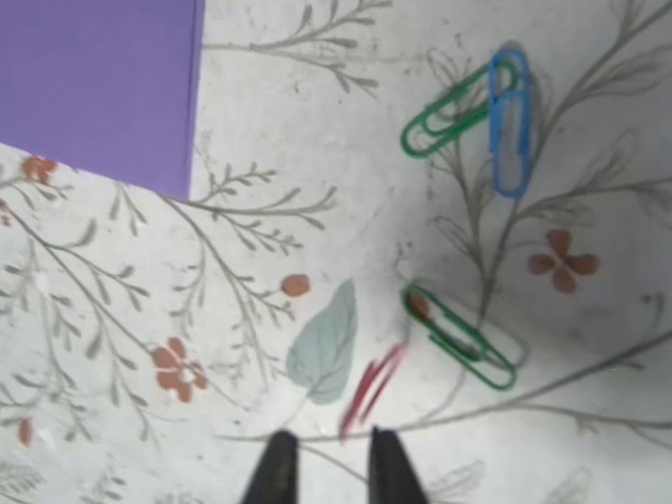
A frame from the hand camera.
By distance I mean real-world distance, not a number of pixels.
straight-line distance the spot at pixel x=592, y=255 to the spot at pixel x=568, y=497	50 millimetres
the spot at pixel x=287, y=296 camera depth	137 millimetres
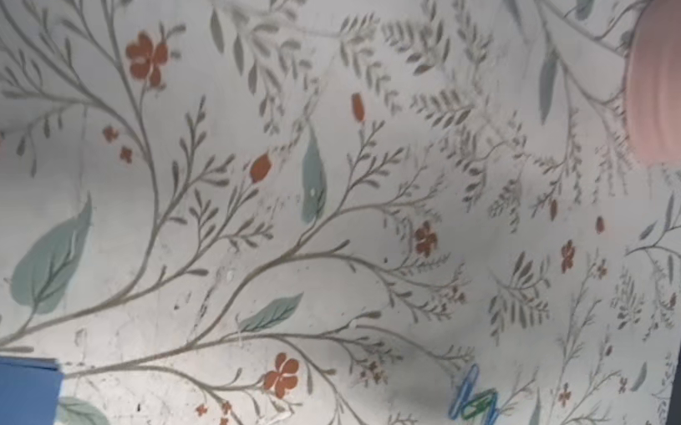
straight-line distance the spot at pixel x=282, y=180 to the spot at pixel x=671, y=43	268 millimetres
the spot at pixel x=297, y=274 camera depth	201 millimetres
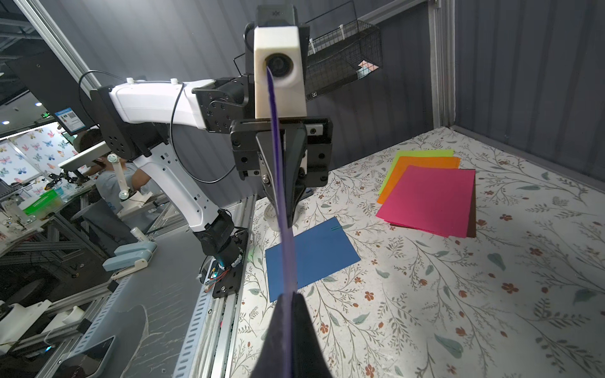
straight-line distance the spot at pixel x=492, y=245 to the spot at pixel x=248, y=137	443 millimetres
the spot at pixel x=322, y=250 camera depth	501 millimetres
